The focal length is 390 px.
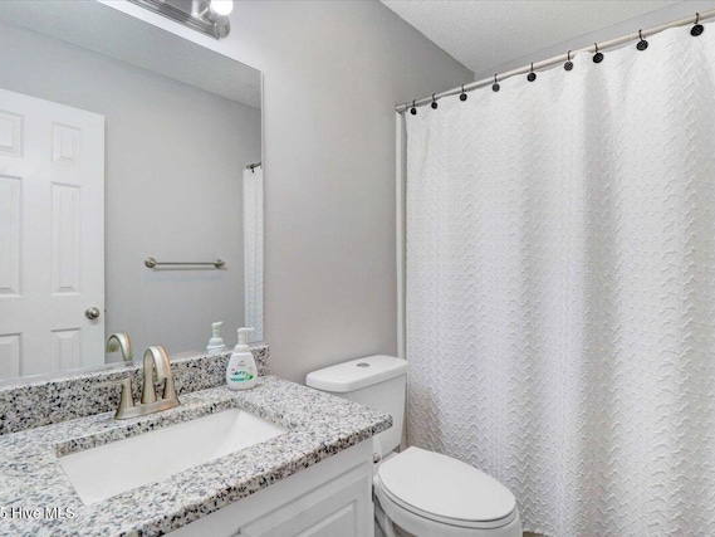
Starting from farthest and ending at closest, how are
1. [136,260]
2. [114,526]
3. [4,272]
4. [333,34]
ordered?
[333,34] → [136,260] → [4,272] → [114,526]

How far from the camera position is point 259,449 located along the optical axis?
0.77 m

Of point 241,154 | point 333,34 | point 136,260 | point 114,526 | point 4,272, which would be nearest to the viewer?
point 114,526

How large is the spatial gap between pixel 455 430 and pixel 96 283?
1.45 m

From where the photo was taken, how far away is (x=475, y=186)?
163 cm

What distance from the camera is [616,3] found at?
1.76 metres

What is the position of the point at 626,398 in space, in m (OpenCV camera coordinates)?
(0.90, 0.43, 1.29)

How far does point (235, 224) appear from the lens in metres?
1.29

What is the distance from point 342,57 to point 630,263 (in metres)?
1.34

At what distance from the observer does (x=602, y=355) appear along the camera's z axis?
134cm

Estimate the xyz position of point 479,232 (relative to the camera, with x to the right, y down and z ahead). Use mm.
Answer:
(512, -153, 1616)

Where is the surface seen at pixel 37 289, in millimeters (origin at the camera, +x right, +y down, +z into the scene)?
(-744, 50, 909)

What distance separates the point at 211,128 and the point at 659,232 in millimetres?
1465

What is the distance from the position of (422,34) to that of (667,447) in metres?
2.06

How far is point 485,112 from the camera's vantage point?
1599 mm

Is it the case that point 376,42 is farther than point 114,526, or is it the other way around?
point 376,42

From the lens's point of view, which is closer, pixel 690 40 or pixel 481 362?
pixel 690 40

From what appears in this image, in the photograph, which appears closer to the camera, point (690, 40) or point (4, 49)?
point (4, 49)

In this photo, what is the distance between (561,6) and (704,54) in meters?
0.83

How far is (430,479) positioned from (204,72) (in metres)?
1.49

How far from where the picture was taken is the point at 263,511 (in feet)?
2.35

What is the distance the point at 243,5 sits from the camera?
1.29m

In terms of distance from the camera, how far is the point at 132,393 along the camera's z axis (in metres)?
1.00
